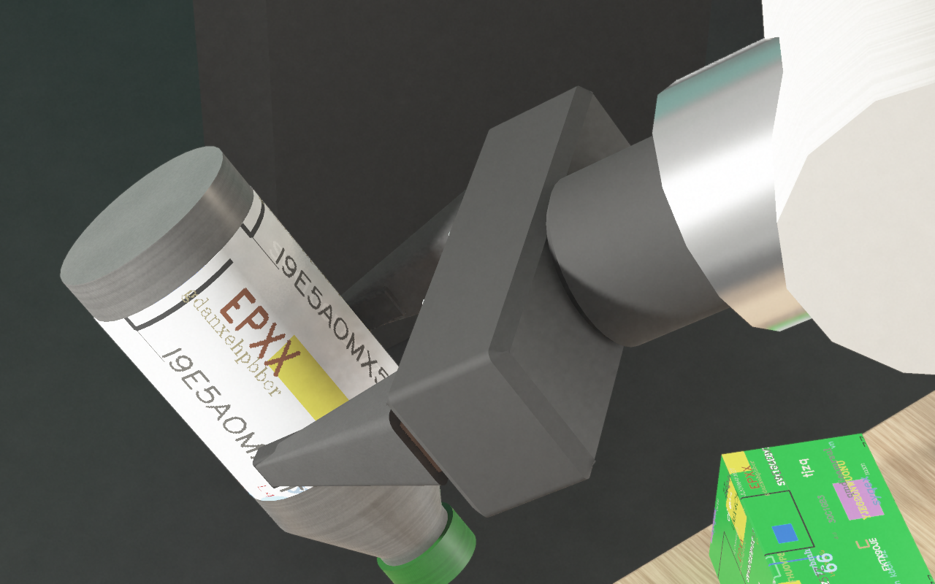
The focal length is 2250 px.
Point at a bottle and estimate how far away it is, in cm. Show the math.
Position in the image: (252, 350)
Edges: (212, 450), (361, 323)
Apparent span = √((361 - 212)² + (450 - 323)²) = 196 px
True span ≈ 6.0 cm
Distance = focal length × true span / apparent span = 2250 × 6.0 / 196 = 68.9 cm
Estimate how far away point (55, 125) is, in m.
2.83
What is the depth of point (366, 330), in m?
0.69
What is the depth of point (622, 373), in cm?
250.3
